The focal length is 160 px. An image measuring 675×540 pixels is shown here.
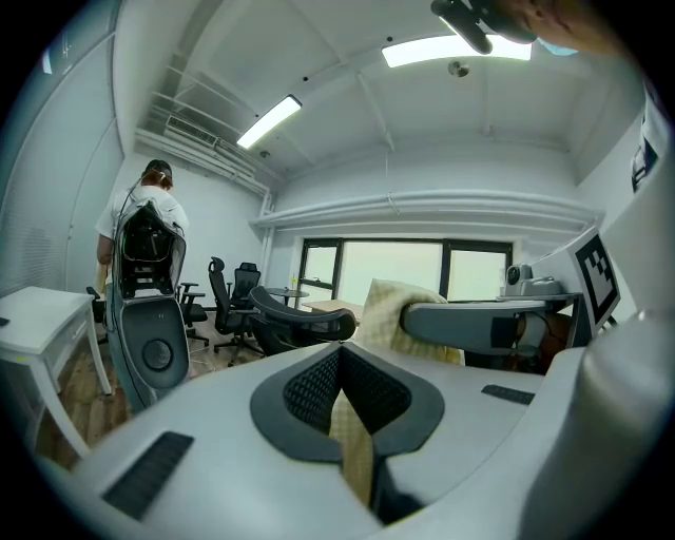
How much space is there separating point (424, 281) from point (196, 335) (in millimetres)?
3391

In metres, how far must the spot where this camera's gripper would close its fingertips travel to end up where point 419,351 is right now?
0.06

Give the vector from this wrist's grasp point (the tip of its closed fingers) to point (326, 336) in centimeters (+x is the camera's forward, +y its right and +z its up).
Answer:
(35.8, -4.7, -16.1)

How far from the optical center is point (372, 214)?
7.623ft

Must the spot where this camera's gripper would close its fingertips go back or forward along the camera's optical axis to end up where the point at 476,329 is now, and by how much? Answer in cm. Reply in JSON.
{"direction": "back", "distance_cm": 3.4}

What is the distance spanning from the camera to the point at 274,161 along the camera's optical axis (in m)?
3.19

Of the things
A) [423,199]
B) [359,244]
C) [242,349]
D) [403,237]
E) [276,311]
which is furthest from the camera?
[359,244]

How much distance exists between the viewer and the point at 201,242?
8.688ft

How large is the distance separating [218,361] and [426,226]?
3263 mm

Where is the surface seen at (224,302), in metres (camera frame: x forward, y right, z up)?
(1.601, -1.341, -0.402)

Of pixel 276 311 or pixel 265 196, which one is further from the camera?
pixel 265 196

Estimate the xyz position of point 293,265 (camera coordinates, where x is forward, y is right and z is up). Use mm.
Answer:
(3398, -991, 56)

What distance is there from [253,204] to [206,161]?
4.892ft

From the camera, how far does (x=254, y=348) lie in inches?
71.60

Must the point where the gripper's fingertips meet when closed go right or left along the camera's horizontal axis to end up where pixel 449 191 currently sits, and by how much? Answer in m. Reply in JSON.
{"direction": "right", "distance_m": 1.174}

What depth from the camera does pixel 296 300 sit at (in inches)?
137.27

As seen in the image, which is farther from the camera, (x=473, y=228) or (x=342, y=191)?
(x=342, y=191)

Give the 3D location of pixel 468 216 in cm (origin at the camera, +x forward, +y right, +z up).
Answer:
(173.5, 174.0, 68.7)

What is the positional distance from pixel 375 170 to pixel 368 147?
0.57 metres

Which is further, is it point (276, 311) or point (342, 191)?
point (342, 191)

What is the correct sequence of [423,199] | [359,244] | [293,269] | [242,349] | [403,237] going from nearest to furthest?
[423,199] < [242,349] < [403,237] < [359,244] < [293,269]

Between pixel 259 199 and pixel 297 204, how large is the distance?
121.5 centimetres

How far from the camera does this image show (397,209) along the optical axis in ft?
6.45

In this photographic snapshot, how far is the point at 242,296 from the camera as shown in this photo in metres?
2.98

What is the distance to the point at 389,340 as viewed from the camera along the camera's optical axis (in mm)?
109

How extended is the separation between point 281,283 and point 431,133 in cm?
406.7

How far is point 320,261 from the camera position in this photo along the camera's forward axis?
3.39 meters
